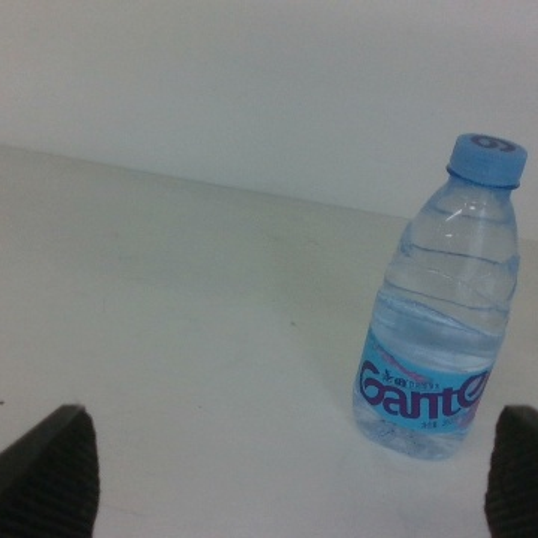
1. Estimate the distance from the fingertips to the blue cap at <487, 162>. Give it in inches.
8.2 inches, roughly.
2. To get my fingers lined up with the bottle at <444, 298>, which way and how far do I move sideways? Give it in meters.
0.077 meters right to line up with the bottle at <444, 298>.
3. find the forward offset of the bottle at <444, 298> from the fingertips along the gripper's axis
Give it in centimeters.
19.0 centimeters along the approach axis.
